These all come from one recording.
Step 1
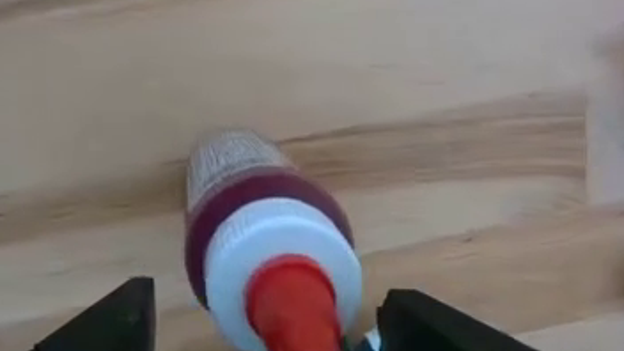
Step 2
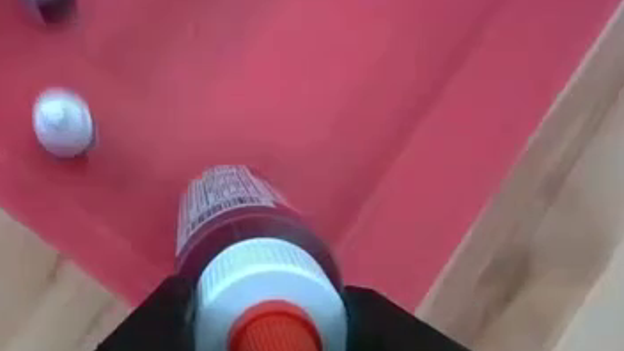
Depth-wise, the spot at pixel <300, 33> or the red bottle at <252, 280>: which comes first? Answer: The red bottle at <252, 280> is closer.
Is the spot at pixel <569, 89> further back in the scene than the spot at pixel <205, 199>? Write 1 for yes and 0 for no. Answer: 1
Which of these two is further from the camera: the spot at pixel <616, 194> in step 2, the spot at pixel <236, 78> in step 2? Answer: The spot at pixel <616, 194> in step 2 is more distant.
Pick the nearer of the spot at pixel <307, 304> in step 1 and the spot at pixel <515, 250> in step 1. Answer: The spot at pixel <307, 304> in step 1 is closer.
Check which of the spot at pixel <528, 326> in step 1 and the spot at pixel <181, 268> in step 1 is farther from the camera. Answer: The spot at pixel <528, 326> in step 1, it's more distant.
